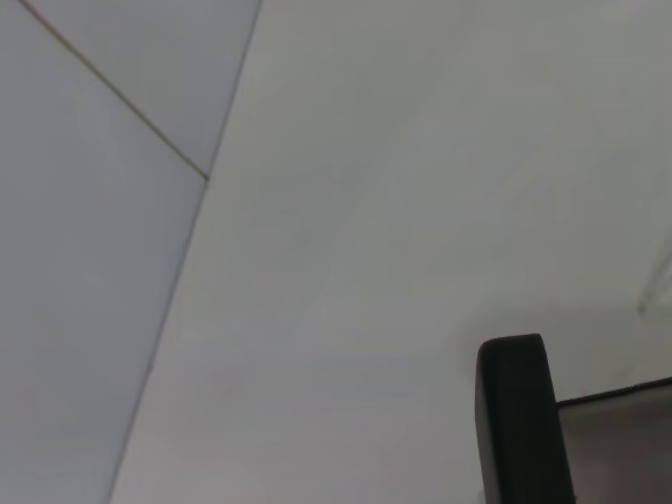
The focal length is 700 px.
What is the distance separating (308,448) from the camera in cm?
35.7

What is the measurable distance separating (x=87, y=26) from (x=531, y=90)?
261 millimetres

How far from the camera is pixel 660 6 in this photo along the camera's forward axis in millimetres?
400

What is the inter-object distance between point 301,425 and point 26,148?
203mm

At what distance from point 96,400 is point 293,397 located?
11.1cm

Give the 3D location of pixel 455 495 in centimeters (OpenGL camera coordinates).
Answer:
(5.2, -10.5, -30.5)

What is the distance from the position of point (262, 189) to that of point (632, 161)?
0.241 m

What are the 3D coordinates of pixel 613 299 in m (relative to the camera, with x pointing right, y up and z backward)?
(0.123, -0.021, -0.318)

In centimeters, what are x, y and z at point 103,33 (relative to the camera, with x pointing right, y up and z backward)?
(-13.9, 13.1, -42.7)

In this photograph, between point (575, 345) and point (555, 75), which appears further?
point (555, 75)

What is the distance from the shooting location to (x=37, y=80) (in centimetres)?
38.0

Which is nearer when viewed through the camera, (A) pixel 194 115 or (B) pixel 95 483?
(B) pixel 95 483

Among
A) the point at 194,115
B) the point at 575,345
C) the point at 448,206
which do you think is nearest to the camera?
the point at 575,345

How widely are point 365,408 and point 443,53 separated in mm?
249

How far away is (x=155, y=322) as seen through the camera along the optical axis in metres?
0.443

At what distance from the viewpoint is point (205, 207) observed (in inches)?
19.67

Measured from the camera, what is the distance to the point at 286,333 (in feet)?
1.339

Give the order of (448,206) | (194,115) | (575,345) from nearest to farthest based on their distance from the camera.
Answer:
(575,345), (448,206), (194,115)

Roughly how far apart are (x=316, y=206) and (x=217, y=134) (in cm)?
11.4

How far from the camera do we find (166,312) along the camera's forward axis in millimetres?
453

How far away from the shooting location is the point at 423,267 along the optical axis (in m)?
0.383

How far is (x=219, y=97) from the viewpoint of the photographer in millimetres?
525
